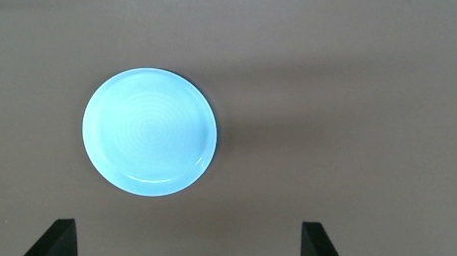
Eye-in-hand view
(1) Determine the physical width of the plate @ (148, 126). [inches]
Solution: I'd say 7 in.
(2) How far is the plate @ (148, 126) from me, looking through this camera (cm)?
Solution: 54 cm, roughly.
